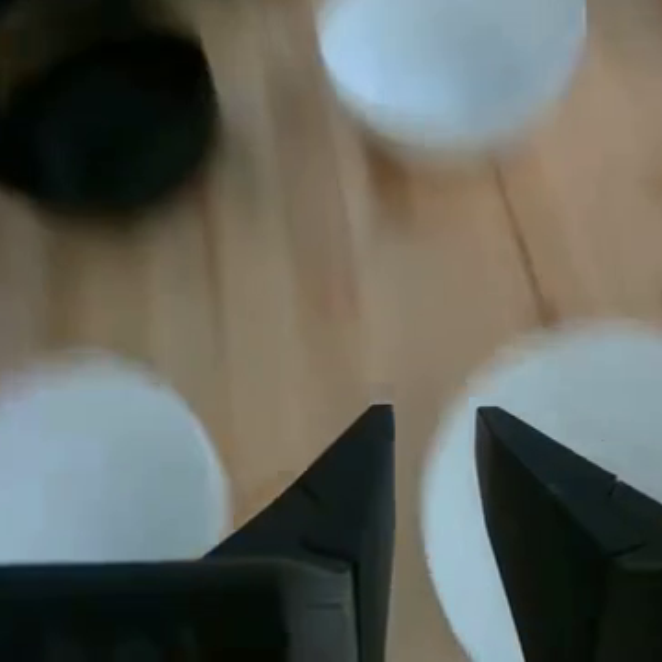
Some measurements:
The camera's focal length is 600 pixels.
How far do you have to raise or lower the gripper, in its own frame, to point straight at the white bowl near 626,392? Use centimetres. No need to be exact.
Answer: down: 8 cm
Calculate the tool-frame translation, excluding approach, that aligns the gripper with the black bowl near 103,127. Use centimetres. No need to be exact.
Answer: left: 22 cm / up: 4 cm
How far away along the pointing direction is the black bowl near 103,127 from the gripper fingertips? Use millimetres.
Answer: 356 mm
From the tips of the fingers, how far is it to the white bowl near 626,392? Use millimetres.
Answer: 218 mm
